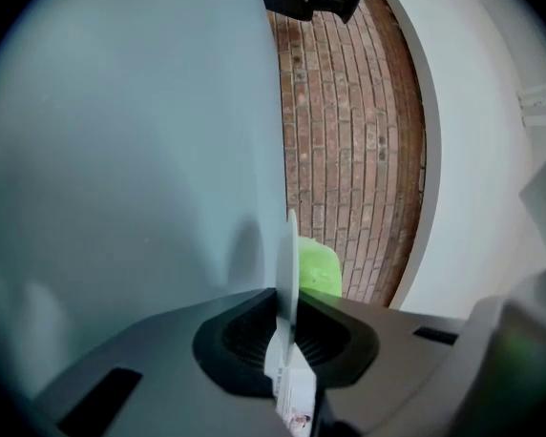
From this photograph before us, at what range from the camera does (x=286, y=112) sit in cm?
50.9

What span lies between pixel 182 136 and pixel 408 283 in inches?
38.11

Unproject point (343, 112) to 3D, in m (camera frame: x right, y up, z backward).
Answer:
(0.282, 0.440, -0.472)

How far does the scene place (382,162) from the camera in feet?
1.646

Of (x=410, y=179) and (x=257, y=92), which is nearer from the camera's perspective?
(x=257, y=92)

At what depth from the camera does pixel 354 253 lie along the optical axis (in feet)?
2.112

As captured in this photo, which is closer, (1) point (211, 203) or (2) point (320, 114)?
(1) point (211, 203)

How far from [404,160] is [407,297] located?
0.700 meters

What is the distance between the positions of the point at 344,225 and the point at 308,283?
59.1 centimetres

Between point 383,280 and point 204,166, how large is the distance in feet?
3.185

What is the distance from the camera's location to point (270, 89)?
32.2 centimetres

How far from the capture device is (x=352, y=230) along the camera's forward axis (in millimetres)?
612

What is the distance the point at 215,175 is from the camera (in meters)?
0.115

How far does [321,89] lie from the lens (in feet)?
1.496

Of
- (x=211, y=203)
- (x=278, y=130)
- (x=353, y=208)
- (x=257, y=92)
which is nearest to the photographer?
(x=211, y=203)

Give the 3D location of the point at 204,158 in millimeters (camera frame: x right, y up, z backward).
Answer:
(-52, 45, -100)

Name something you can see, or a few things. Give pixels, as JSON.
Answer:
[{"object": "cabbage", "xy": [319, 268]}]

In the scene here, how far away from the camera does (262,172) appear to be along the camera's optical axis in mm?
267
